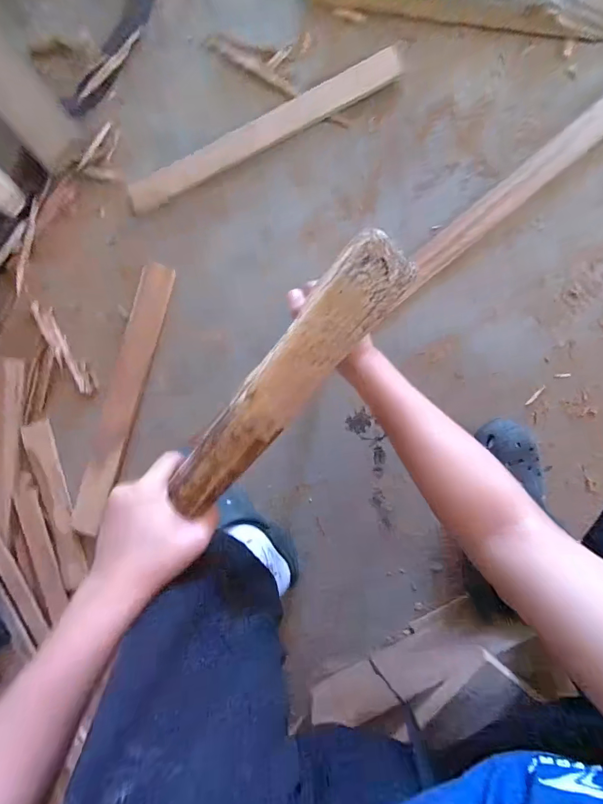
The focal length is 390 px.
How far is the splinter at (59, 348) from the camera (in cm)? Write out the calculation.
Edges: (32, 301), (91, 395)
Real span ~ 16.9 cm
Apparent span = sqrt((91 - 32)**2 + (395 - 301)**2) = 111 px
Depth = focal length * real span / apparent span = 390 * 16.9 / 111 = 59.4 cm
